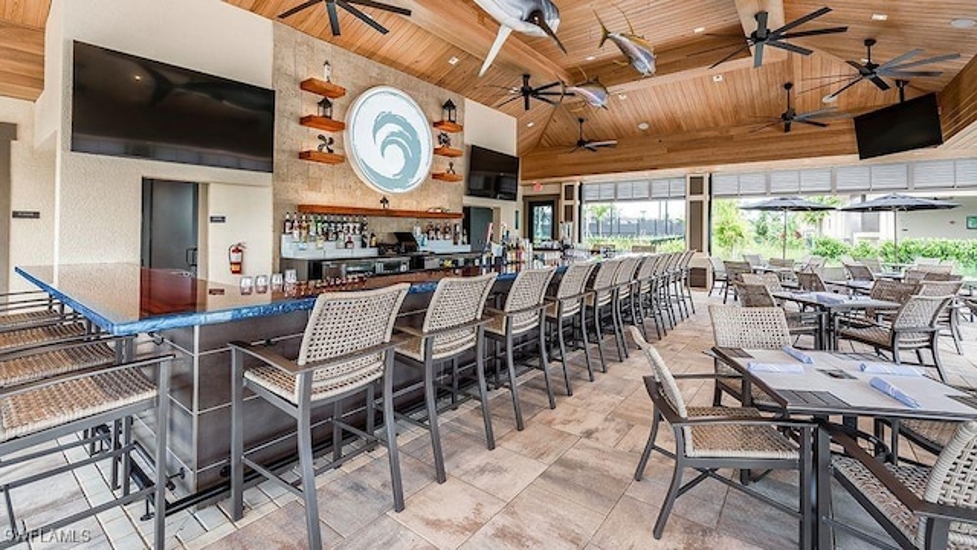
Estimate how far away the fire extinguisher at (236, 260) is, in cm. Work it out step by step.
Endpoints: (237, 242), (234, 274)
Real span ≈ 39.8 cm
Apparent span = sqrt((237 - 234)^2 + (274 - 242)^2) = 32 px
Focal length ≈ 460 px
Distance from the camera = focal length * real span / apparent span = 460 * 39.8 / 32 = 572.1 cm
